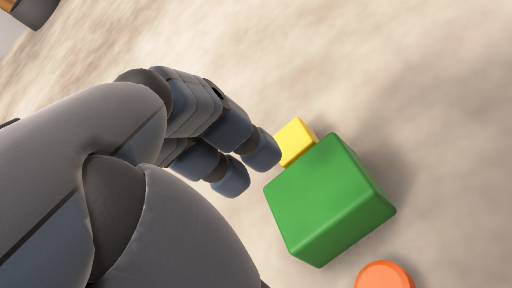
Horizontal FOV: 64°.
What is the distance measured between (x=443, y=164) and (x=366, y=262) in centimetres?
6.4

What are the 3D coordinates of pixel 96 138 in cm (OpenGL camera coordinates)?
(-3.0, 0.1, -7.7)

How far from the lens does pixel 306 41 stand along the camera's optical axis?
0.33m

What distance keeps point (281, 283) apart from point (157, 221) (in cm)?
18.4

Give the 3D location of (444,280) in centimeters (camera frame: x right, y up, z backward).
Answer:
(8.5, -6.2, -18.5)

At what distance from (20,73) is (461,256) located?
1.06 metres

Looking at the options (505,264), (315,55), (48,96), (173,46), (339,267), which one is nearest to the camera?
(505,264)

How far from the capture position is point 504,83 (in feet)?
0.69

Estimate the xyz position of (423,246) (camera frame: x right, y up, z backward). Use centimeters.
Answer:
(8.1, -4.9, -19.8)

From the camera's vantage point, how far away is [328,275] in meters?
0.22

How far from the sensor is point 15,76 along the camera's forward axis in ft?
3.30

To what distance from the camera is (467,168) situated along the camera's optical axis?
202 mm

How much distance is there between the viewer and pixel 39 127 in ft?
0.23

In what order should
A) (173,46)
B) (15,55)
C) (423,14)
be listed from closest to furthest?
(423,14), (173,46), (15,55)

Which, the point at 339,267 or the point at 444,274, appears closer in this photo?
the point at 444,274

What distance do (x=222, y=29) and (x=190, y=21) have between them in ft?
0.27

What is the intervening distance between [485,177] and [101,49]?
621 mm

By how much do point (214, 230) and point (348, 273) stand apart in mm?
157

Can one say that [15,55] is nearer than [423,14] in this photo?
No

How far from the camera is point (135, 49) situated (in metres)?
0.57

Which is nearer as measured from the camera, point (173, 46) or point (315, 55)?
point (315, 55)

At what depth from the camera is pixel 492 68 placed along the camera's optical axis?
0.719 ft

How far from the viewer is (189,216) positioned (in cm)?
7.5
